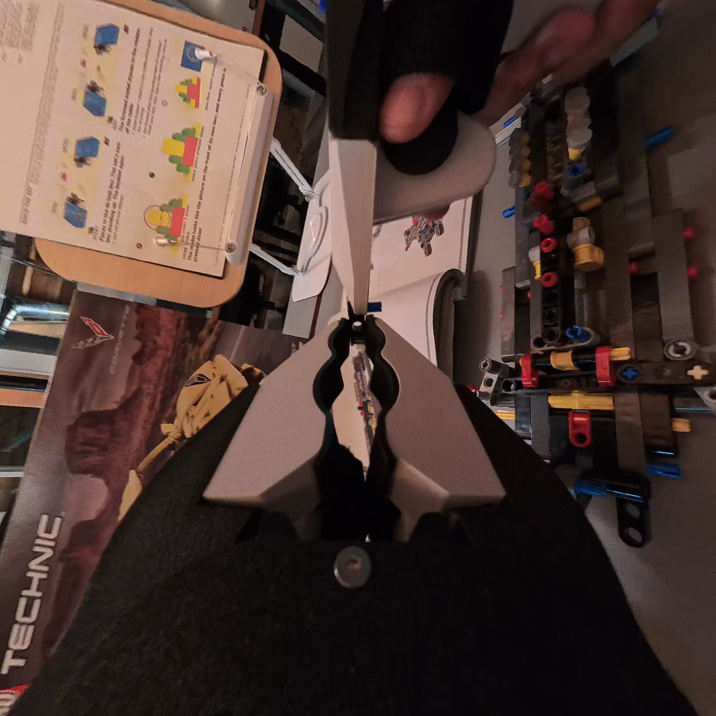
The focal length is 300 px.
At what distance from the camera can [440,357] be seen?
201mm

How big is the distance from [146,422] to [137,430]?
0.034 ft

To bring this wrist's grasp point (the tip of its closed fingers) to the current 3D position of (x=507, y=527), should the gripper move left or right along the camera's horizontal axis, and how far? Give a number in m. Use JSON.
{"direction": "right", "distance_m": 0.029}

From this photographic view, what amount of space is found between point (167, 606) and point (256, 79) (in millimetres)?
487

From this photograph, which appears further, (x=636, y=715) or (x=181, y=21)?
(x=181, y=21)

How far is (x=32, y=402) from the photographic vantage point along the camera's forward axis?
6.426ft

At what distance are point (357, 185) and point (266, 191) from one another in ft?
7.494

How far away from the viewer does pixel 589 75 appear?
0.145 m

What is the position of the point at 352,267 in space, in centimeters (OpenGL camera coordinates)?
(-0.2, 3.6, -12.0)

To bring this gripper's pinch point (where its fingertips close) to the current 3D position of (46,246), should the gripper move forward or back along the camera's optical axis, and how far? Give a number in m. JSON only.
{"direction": "forward", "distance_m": 0.202}

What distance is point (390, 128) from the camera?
95mm

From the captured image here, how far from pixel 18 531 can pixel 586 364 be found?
426 mm

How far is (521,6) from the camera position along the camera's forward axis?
99 mm

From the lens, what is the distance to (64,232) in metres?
0.355

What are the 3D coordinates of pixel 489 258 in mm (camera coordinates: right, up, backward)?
(86, 65, -198)

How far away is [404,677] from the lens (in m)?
0.039

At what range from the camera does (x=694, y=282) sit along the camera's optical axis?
114mm

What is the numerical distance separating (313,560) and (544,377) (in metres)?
0.128

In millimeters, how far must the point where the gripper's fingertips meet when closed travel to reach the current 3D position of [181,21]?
489

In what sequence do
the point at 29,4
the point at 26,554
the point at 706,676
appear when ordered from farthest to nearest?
the point at 29,4 > the point at 26,554 > the point at 706,676

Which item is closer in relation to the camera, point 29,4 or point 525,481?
point 525,481

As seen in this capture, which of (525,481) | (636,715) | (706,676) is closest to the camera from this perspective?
(636,715)

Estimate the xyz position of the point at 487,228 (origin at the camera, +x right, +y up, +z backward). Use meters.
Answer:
(0.088, 0.087, -0.203)

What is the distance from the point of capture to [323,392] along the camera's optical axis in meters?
0.096

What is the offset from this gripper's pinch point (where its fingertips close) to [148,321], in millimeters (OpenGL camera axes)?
(-223, 25, -167)

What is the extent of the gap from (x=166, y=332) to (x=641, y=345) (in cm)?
38.2
